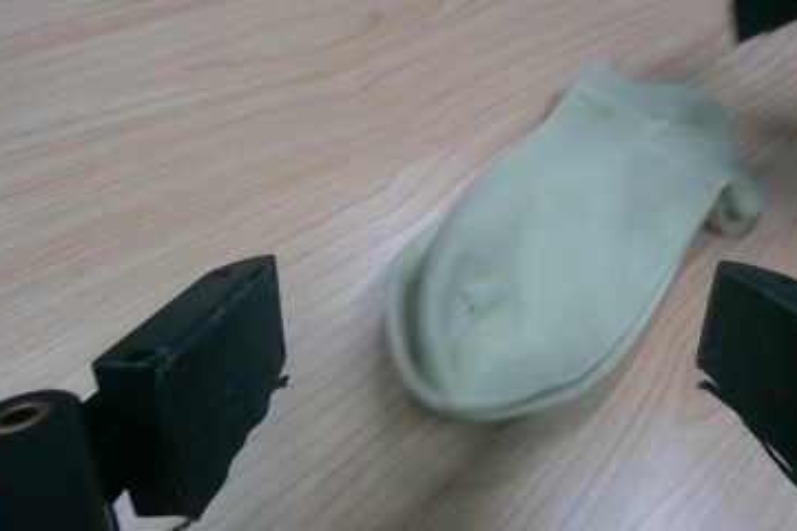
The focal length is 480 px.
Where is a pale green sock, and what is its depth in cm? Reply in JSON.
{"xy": [565, 251], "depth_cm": 17.2}
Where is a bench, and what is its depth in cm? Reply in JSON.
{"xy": [198, 133], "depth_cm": 18.1}
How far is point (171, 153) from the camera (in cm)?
17.4
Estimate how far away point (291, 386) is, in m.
0.135
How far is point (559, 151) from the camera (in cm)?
19.7
